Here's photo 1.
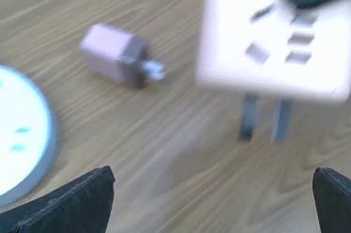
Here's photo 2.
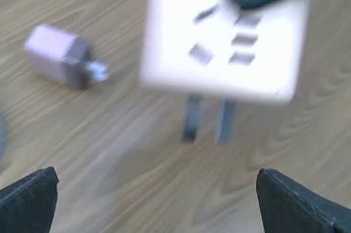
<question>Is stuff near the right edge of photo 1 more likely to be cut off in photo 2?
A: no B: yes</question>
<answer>A</answer>
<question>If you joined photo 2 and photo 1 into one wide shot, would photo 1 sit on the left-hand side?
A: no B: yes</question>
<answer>B</answer>
